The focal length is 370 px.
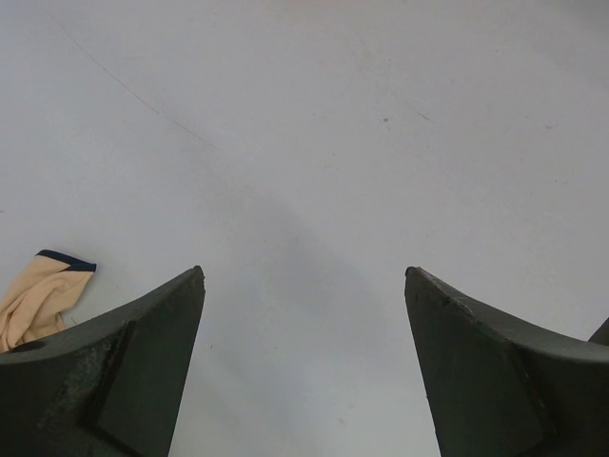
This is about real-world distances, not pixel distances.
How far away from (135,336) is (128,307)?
0.57 inches

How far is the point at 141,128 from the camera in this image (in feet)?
1.197

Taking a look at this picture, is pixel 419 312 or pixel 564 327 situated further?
pixel 564 327

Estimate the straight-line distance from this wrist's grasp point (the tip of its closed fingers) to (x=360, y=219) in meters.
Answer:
0.188

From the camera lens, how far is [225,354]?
1.040ft

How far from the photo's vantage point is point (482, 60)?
0.348 m

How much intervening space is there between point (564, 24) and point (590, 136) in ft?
0.374

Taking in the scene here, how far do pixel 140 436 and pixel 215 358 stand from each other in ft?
0.769

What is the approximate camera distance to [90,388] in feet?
0.235

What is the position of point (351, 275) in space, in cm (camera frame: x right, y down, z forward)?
(3.8, 3.8, 32.1)

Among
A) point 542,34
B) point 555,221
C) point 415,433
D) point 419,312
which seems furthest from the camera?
point 542,34

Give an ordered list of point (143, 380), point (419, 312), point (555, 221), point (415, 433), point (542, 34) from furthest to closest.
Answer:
point (542, 34), point (555, 221), point (415, 433), point (419, 312), point (143, 380)

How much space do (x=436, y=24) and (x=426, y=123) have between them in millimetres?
105

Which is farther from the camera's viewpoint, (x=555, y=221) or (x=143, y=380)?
(x=555, y=221)

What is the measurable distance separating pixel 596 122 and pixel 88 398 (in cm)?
41.4

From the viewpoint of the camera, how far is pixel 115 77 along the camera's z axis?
1.243 ft

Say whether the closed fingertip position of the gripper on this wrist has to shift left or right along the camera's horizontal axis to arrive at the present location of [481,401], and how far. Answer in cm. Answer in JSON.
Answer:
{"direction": "right", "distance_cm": 4.2}

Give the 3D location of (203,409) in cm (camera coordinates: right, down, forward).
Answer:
(-8.8, 15.0, 31.0)

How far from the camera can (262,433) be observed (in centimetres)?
30.3

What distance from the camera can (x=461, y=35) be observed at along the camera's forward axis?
355mm

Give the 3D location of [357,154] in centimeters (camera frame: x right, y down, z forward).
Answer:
(4.5, -7.0, 34.1)

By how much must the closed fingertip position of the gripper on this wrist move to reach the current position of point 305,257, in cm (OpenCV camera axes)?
(0.0, 0.5, 17.8)

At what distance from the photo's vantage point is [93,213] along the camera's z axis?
0.352 m

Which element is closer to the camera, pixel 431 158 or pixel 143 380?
pixel 143 380

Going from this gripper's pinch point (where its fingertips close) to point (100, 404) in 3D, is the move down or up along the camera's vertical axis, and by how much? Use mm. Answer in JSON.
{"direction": "down", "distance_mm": 17}

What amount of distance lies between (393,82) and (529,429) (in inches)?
13.27

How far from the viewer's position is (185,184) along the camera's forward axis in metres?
0.349
